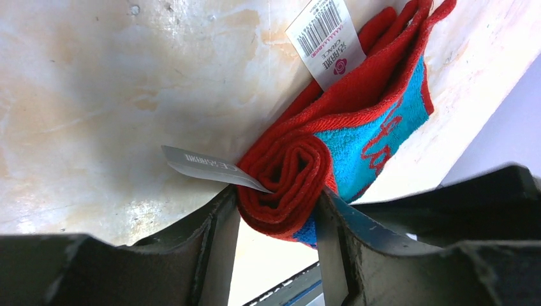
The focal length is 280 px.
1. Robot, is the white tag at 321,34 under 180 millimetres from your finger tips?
Yep.
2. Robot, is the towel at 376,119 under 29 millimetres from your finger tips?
Nope.
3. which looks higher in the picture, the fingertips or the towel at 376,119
The towel at 376,119.
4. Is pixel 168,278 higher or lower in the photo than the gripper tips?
Lower.
